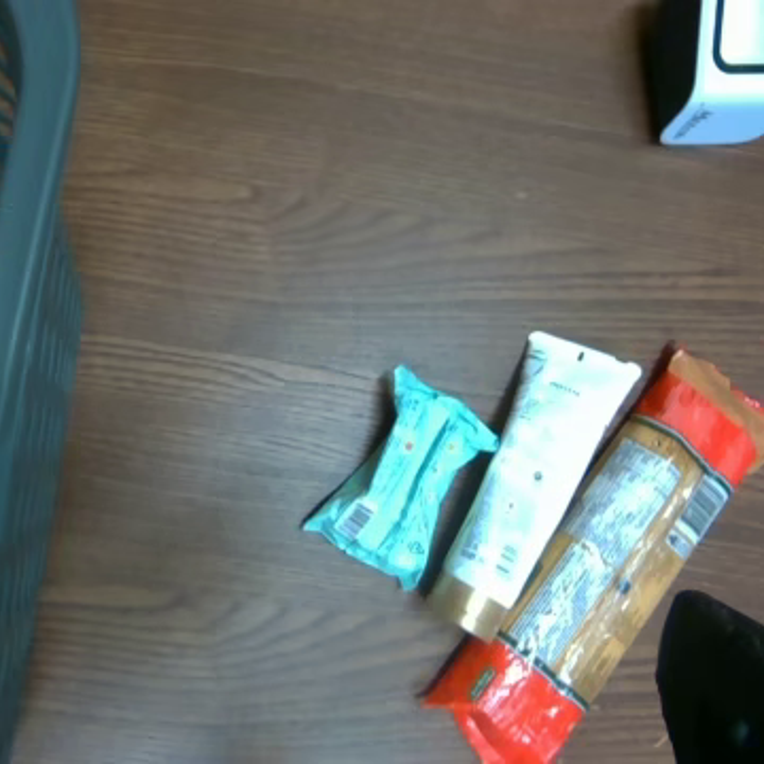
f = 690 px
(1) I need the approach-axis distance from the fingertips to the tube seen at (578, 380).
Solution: 35.0 centimeters.
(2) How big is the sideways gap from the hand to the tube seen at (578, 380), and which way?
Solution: Right: 19.7 centimeters.
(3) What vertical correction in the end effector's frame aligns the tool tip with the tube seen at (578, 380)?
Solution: Down: 13.1 centimeters.
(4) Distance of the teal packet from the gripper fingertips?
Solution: 35.2 centimeters.
